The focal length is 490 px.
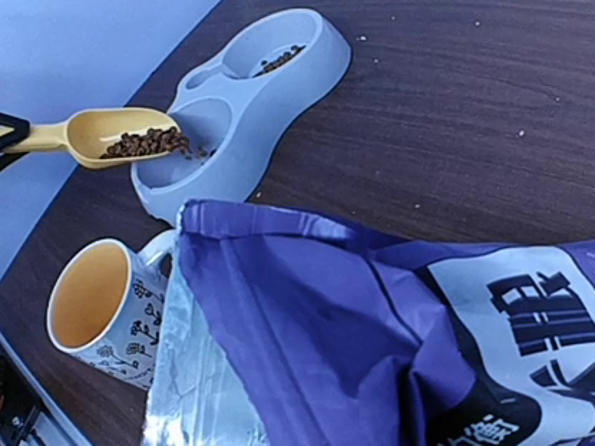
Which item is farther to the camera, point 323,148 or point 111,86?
point 111,86

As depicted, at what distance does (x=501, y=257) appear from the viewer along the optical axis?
0.122 meters

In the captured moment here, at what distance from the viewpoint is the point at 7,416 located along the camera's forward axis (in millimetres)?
449

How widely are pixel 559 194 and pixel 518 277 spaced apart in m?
0.265

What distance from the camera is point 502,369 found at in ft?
0.297

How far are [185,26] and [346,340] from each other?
0.869 m

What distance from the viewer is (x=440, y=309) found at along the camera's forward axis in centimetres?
8.8

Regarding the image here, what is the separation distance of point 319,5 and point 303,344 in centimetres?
65.9

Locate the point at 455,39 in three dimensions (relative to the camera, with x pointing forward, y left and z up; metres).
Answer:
(0.485, -0.168, 0.201)

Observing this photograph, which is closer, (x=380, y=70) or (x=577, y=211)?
(x=577, y=211)

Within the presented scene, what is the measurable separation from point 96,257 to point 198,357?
0.784 feet

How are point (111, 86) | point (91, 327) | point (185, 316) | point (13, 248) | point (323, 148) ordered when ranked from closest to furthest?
point (185, 316)
point (91, 327)
point (323, 148)
point (13, 248)
point (111, 86)

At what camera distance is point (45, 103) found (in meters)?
0.669

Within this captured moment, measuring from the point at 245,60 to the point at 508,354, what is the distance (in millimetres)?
550

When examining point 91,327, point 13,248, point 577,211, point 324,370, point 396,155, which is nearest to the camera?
point 324,370

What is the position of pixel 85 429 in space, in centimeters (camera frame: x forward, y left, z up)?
(41.0, 20.8, -19.4)

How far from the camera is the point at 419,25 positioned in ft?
1.723

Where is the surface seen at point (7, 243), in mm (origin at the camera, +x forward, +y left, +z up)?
(657, 444, -31)

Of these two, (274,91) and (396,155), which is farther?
(274,91)

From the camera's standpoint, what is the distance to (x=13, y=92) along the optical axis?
2.052 ft

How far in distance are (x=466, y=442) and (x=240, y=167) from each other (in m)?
0.408

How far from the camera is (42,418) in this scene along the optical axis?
1.445 ft

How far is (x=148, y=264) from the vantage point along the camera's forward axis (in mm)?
329
